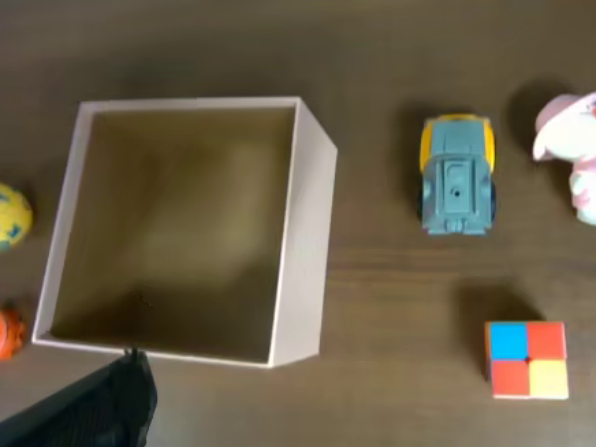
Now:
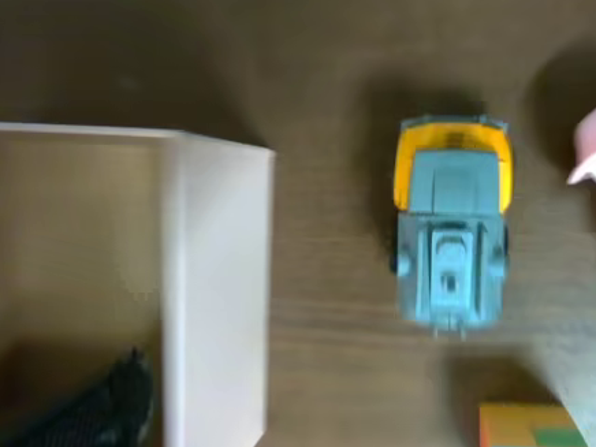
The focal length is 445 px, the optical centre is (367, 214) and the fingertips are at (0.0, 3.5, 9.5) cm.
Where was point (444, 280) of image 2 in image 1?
[453, 191]
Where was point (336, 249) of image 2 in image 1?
[377, 211]
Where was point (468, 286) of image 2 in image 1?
[467, 193]
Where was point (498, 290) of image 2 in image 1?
[488, 205]
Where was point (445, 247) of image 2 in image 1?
[452, 169]
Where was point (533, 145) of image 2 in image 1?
[510, 141]
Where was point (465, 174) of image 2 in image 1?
[463, 132]
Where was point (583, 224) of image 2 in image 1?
[546, 192]
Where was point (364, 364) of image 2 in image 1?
[395, 295]
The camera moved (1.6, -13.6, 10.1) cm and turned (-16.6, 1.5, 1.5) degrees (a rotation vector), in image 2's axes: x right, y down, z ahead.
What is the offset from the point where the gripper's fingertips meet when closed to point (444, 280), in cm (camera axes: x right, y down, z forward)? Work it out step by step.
Same point in image 1: (453, 191)
Lens distortion: small
Corrected for the turn = (453, 191) rotated by (16.6, -1.5, -1.5) degrees = (443, 54)
Parallax in y = 54 - 280 = -226 px
Pixels from centre = 54 - 214 = -160 px
Depth = (focal length * move down - pixels from centre * move ahead) / parallax = (445 * (-13.6) - (-160) * 10.1) / (-226) = (-6052 - (-1616)) / (-226) = -4436 / (-226) = 19.6 cm
Right of the camera = (x - centre x) * depth / focal length = (444 - 367) * 19.6 / 445 = 3.4 cm
Down from the camera = (y - centre y) * depth / focal length = (280 - 214) * 19.6 / 445 = 2.9 cm
From the fingertips = (right, down, depth) - fingertips = (3.4, 2.9, 19.6) - (0.0, 3.5, 9.5) = (3.4, -0.6, 10.1) cm
Between the fingers? no
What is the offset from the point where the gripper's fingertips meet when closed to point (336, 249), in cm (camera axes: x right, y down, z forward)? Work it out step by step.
Same point in image 1: (377, 211)
Lens distortion: small
Corrected for the turn = (377, 211) rotated by (16.6, -1.5, -1.5) degrees = (364, 78)
Parallax in y = 78 - 249 = -171 px
Pixels from centre = 78 - 214 = -136 px
Depth = (focal length * move down - pixels from centre * move ahead) / parallax = (445 * (-13.6) - (-136) * 10.1) / (-171) = (-6052 - (-1373.6)) / (-171) = -4678.4 / (-171) = 27.4 cm
Right of the camera = (x - centre x) * depth / focal length = (336 - 367) * 27.4 / 445 = -1.9 cm
Down from the camera = (y - centre y) * depth / focal length = (249 - 214) * 27.4 / 445 = 2.2 cm
From the fingertips = (right, down, depth) - fingertips = (-1.9, 2.2, 27.4) - (0.0, 3.5, 9.5) = (-1.9, -1.3, 17.9) cm
Between the fingers? no
